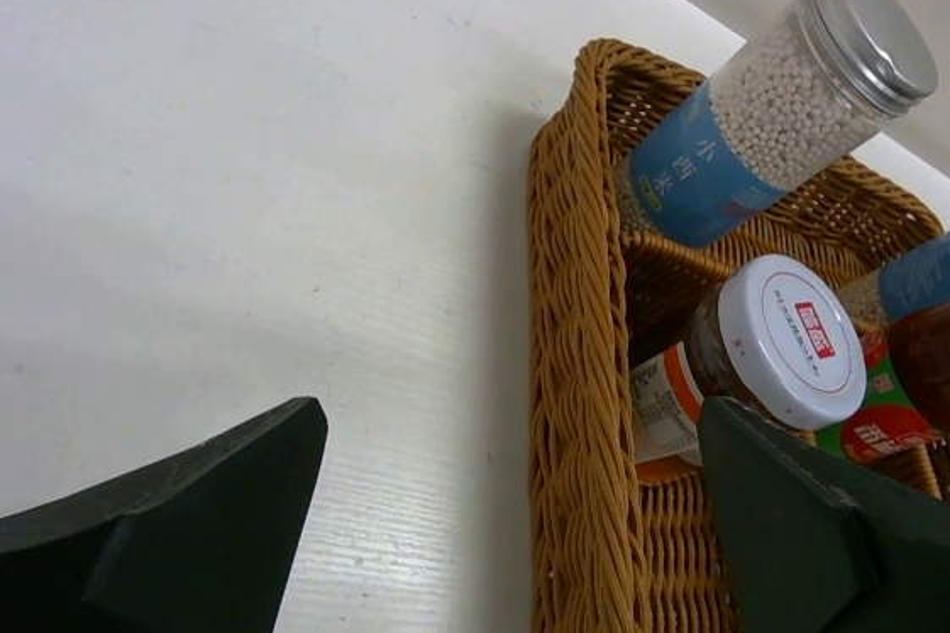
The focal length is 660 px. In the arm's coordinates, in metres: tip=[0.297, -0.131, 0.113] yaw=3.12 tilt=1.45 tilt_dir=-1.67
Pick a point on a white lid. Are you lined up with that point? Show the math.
White lid: pixel (791, 342)
Spot straight below the gripper: (359, 522)
Offset right in the image ~ 0.102 m
Offset up in the image ~ 0.047 m
Image right, in the arm's axes = (cos(yaw), sin(yaw)) = (cos(3.12), sin(3.12)) = (-1.000, 0.022)
Image up, in the arm's axes = (-sin(yaw), cos(yaw)) = (-0.022, -1.000)
Move = offset right * image right + offset up * image up = 0.102 * (-1.000, 0.022) + 0.047 * (-0.022, -1.000) = (-0.103, -0.045) m
Target = tip + move = (0.297, -0.131) + (-0.103, -0.045) = (0.194, -0.176) m
Length of the move = sqrt((-0.103)**2 + (-0.045)**2) = 0.112 m
Lined up (within 0.02 m)? 0.112 >= 0.02, so no
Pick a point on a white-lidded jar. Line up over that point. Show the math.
White-lidded jar: pixel (840, 66)
Spot straight below the gripper: (359, 522)
Offset right in the image ~ 0.097 m
Offset up in the image ~ 0.132 m
Image right, in the arm's axes = (cos(yaw), sin(yaw)) = (cos(3.12), sin(3.12)) = (-1.000, 0.022)
Image up, in the arm's axes = (-sin(yaw), cos(yaw)) = (-0.022, -1.000)
Move = offset right * image right + offset up * image up = 0.097 * (-1.000, 0.022) + 0.132 * (-0.022, -1.000) = (-0.100, -0.130) m
Target = tip + move = (0.297, -0.131) + (-0.100, -0.130) = (0.197, -0.261) m
Length of the move = sqrt((-0.100)**2 + (-0.130)**2) = 0.164 m
Lined up to begin with (within 0.02 m)? 0.164 >= 0.02, so no
